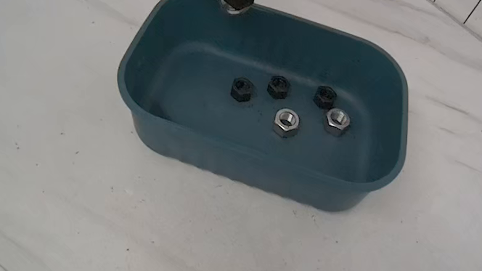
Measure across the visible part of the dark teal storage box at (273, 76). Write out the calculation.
Physical size ≈ 17.0 cm
Endpoints: (239, 180), (294, 16)
Size in the image = √((294 - 239)² + (180 - 16)²) = 173 px
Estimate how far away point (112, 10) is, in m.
0.476
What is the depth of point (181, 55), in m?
0.447
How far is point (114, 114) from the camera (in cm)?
39.5
